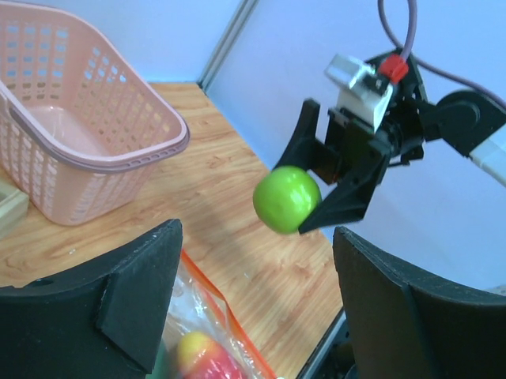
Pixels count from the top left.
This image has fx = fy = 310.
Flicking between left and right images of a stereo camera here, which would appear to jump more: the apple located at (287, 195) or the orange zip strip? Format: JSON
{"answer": "the apple"}
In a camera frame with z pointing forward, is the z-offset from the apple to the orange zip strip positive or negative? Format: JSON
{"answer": "positive"}
